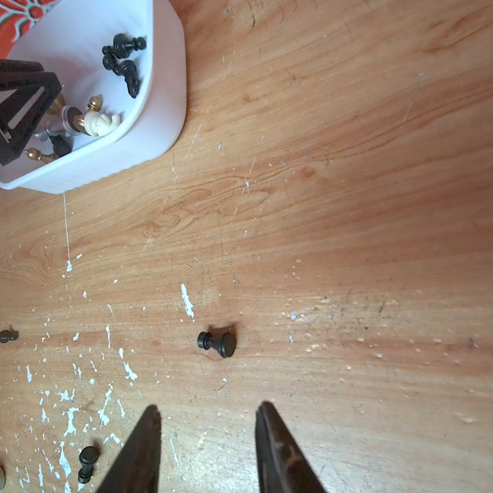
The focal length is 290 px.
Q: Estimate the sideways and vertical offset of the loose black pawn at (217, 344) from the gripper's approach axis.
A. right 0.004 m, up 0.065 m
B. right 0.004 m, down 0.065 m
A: B.
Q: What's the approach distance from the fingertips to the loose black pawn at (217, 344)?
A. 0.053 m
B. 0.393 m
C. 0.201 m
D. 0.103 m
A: D.
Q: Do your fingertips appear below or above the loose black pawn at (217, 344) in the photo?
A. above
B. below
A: B.
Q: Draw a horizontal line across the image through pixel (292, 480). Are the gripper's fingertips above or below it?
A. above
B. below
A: A.
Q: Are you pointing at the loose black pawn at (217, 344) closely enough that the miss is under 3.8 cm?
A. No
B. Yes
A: A.
